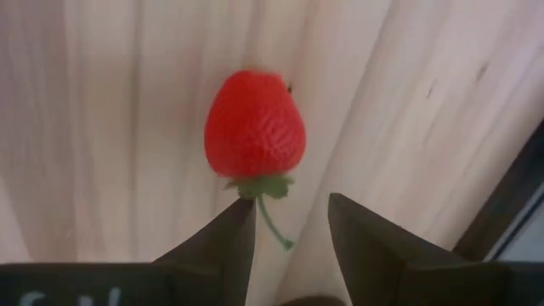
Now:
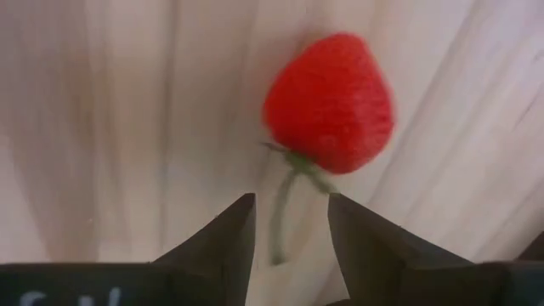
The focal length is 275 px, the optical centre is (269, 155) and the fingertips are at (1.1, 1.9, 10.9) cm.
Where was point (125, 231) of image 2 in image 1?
[99, 238]
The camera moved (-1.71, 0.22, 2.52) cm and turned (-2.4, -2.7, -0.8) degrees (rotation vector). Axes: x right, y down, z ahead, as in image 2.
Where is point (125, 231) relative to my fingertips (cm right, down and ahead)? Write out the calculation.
Match in image 1: (99, 238)
Lens distortion: small, but there's too little parallax to triangulate reliably
Estimated depth ≈ 12.0 cm
Right of the camera = (x - centre x) · depth / focal length = (125 - 269) · 12.0 / 275 = -6.3 cm
Down from the camera = (y - centre y) · depth / focal length = (231 - 155) · 12.0 / 275 = 3.3 cm
Offset = (right, down, depth) - fingertips = (-6.3, 3.3, 12.0) - (1.1, 1.9, 10.9) = (-7.4, 1.4, 1.1) cm
Between the fingers? no
